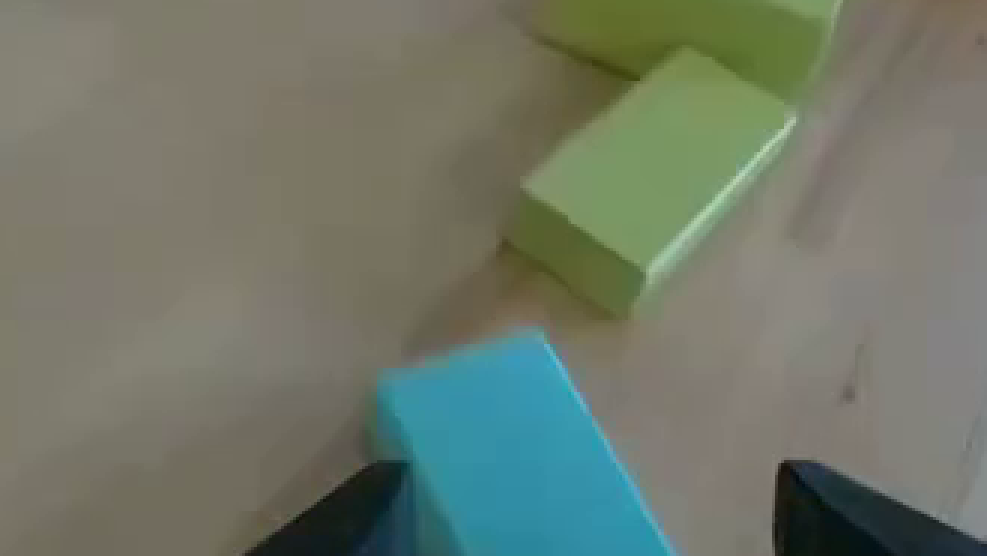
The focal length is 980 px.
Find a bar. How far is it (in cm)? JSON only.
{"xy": [653, 174], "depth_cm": 17.9}
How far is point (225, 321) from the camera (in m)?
0.161
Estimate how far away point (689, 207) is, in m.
0.175
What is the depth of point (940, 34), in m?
0.252
